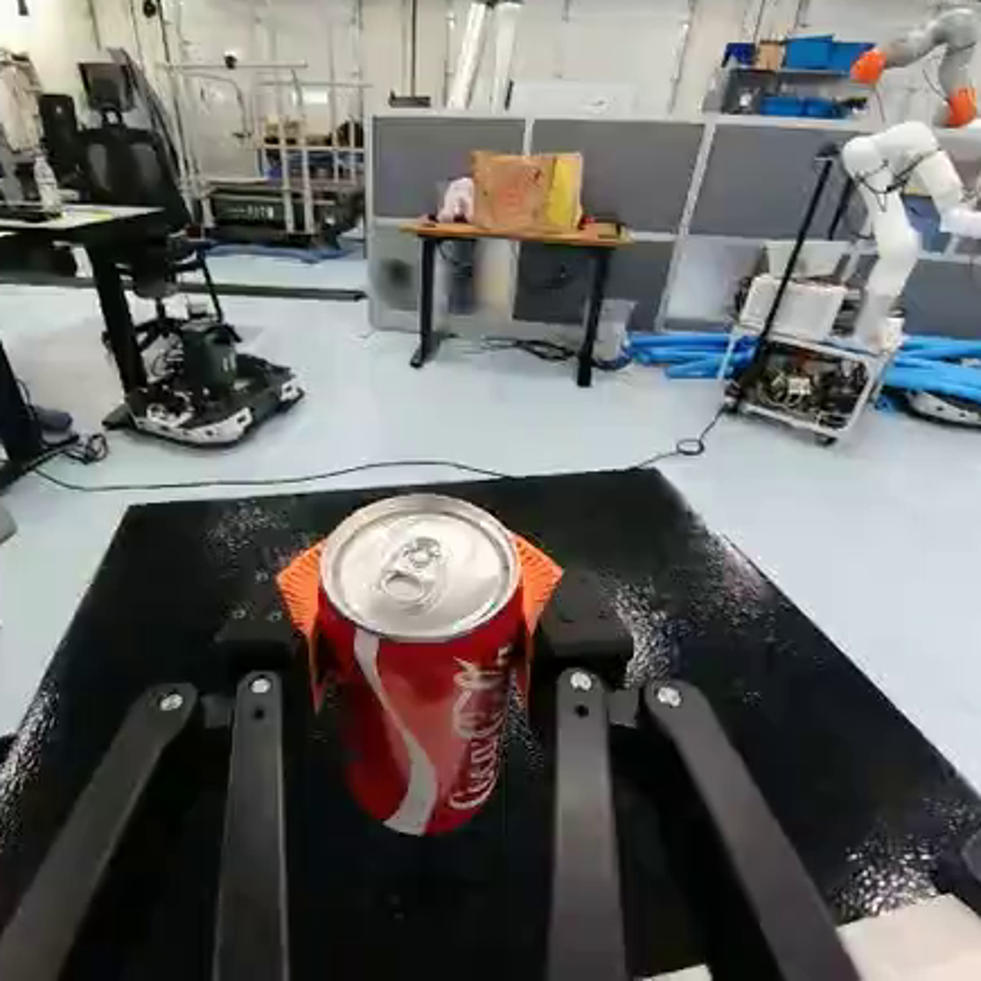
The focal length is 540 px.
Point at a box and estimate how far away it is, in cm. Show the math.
Position in the image: (526, 192)
Endpoints: (476, 191), (580, 191)
Apparent span = 580 - 476 = 104 px
Real span ≈ 42.3 cm
Depth = focal length × real span / apparent span = 540 × 42.3 / 104 = 219.6 cm
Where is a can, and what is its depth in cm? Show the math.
Position in the image: (422, 607)
Endpoints: (332, 664), (515, 664)
Apparent span = 515 - 332 = 183 px
Real span ≈ 4.7 cm
Depth = focal length × real span / apparent span = 540 × 4.7 / 183 = 13.9 cm
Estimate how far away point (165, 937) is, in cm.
19.9
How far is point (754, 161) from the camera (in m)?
2.584
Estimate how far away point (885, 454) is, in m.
2.254
